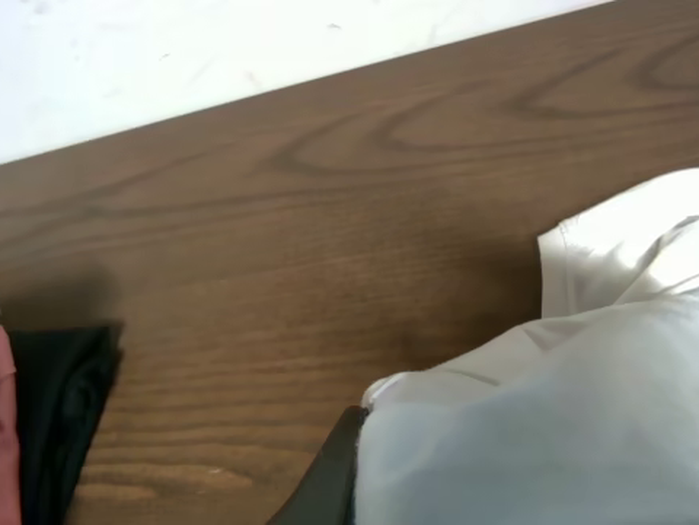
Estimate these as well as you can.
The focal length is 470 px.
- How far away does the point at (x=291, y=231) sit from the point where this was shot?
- 35.4 cm
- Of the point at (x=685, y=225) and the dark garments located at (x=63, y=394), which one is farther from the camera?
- the dark garments located at (x=63, y=394)
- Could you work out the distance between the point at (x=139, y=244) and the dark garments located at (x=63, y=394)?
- 13.5 cm
